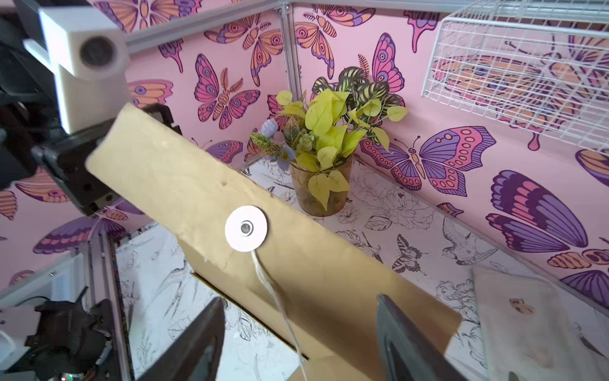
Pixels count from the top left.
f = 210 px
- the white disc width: 2.5 cm
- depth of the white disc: 12.4 cm
